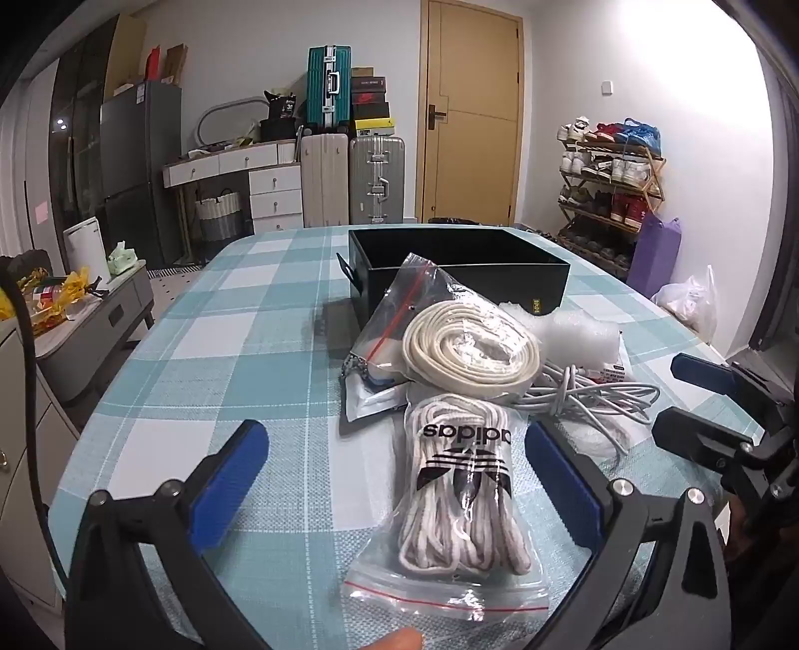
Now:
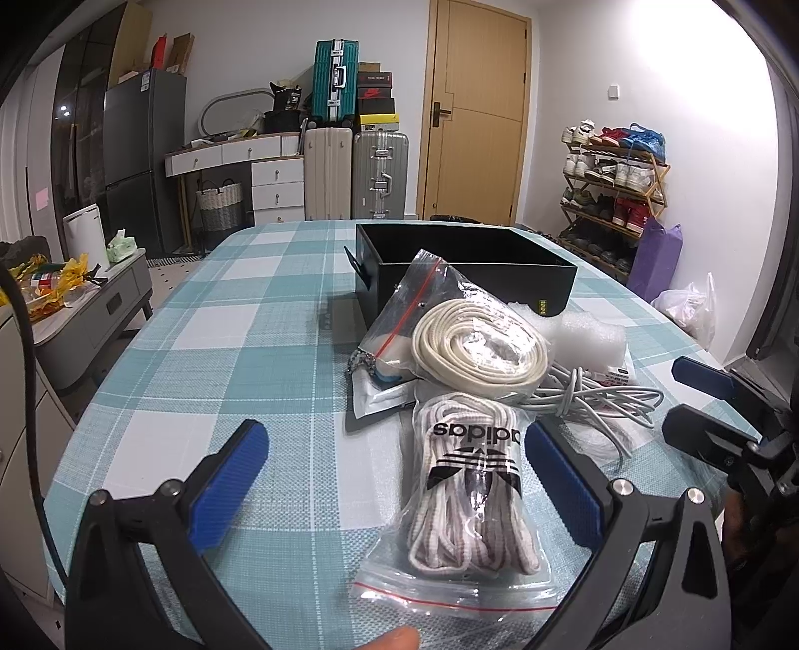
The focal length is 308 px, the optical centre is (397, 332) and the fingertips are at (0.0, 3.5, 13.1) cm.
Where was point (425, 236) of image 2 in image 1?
[417, 240]
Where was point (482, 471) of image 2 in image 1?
[471, 471]
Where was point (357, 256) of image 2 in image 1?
[350, 261]
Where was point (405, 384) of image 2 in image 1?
[397, 387]
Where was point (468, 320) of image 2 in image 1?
[458, 321]
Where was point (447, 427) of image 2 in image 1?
[437, 428]
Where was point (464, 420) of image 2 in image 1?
[454, 420]
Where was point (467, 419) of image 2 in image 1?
[457, 420]
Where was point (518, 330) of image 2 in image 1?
[508, 330]
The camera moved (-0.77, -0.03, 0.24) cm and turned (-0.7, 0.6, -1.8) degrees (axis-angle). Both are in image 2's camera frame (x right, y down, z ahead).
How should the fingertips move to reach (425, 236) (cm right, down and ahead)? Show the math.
Match in image 1: (417, 240)
Lens distortion: small
Without the rotation = (417, 240) rotated by (0.7, -0.6, 1.8) degrees = (417, 237)
Disparity in x = 417 - 425 = -8 px, too small to triangulate
Depth: about 29.8 cm
Right of the camera: about 2.8 cm
Down from the camera: about -9.7 cm
Offset = (right, down, depth) - fingertips = (2.8, -9.7, 29.8) - (0.0, 3.5, 13.1) = (2.8, -13.2, 16.7) cm
Is that point where the fingertips would close? no
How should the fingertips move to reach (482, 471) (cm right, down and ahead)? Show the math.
Match in image 1: (471, 471)
Lens distortion: too large to triangulate
Depth: about 11.5 cm
Right of the camera: about 3.5 cm
Down from the camera: about 5.8 cm
Offset = (right, down, depth) - fingertips = (3.5, 5.8, 11.5) - (0.0, 3.5, 13.1) = (3.5, 2.3, -1.6) cm
Is that point where the fingertips would close? maybe
